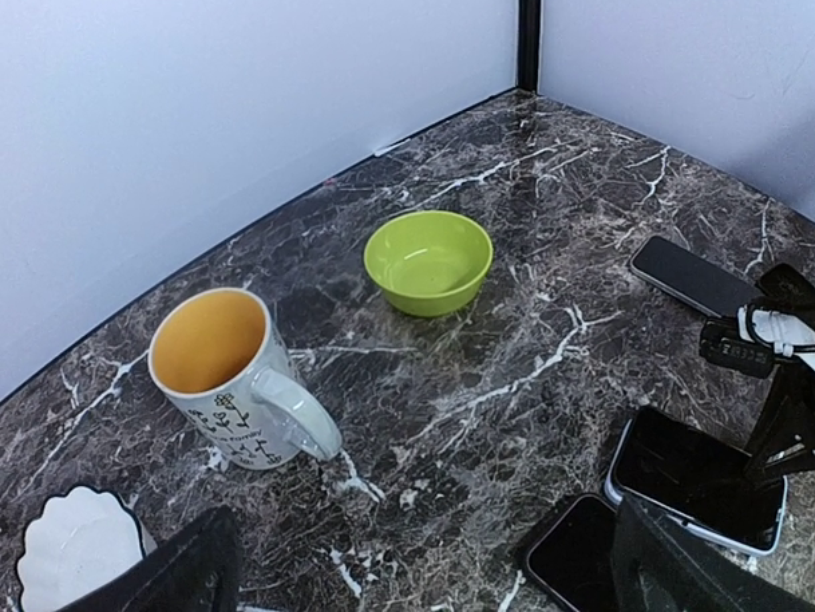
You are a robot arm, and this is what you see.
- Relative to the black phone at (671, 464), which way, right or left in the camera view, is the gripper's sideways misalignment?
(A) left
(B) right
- A
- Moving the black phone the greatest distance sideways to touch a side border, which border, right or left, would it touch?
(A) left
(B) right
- A
